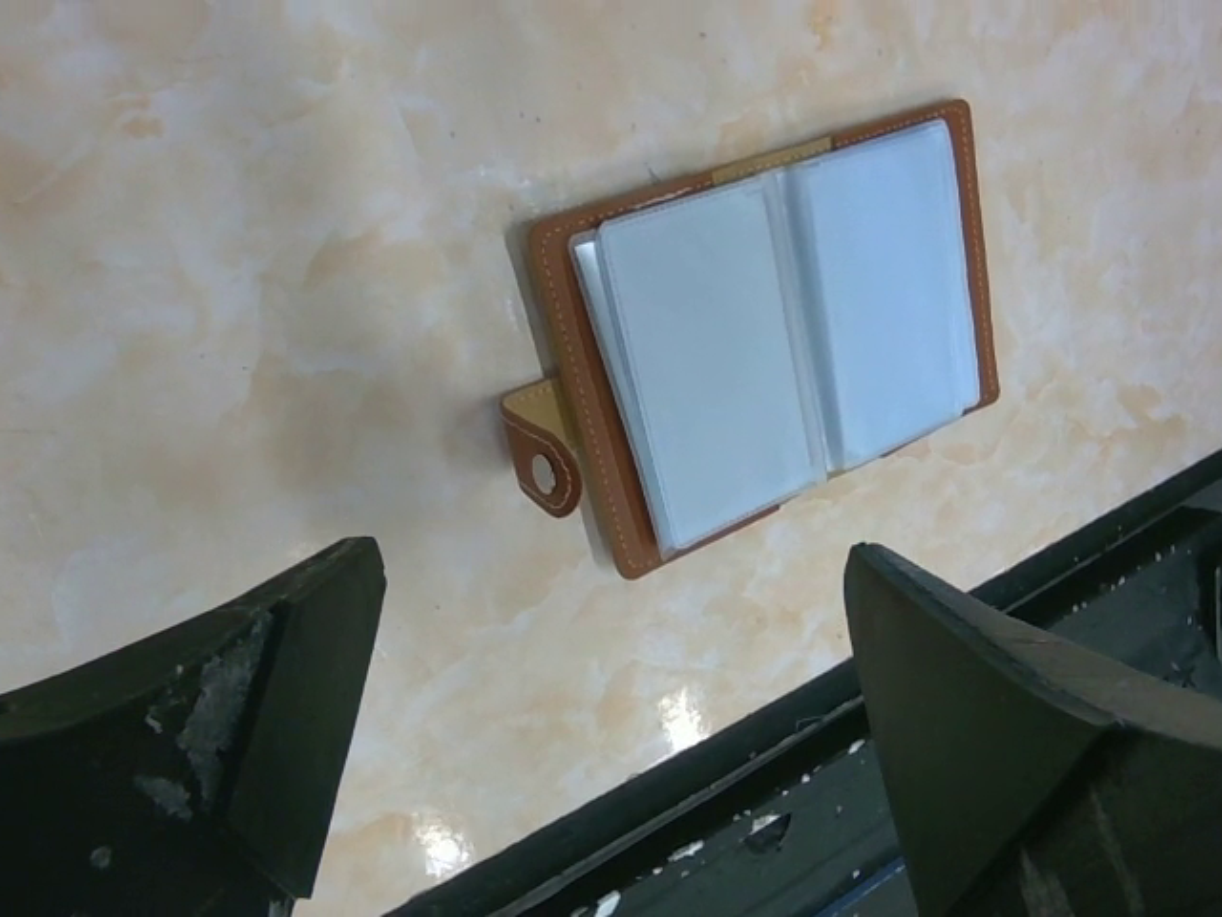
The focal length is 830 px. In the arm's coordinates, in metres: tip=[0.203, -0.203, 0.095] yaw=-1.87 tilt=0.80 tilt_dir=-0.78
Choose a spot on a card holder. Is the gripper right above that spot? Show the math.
Card holder: pixel (827, 402)
Spot straight below the gripper: (474, 481)
Offset right in the picture ≈ 0.110 m
Offset up in the picture ≈ 0.018 m
Picture right, in the arm's axes = (cos(yaw), sin(yaw)) = (cos(-1.87), sin(-1.87)) = (-0.295, -0.956)
Picture up, in the arm's axes = (-sin(yaw), cos(yaw)) = (0.956, -0.295)
Move = offset right · picture right + offset up · picture up = 0.110 · (-0.295, -0.956) + 0.018 · (0.956, -0.295) = (-0.015, -0.110) m
Target = tip + move = (0.203, -0.203) + (-0.015, -0.110) = (0.188, -0.313) m
Distance to move = √((-0.015)² + (-0.110)²) = 0.111 m
Lined up (within 0.02 m)? 0.111 ≥ 0.02, so no
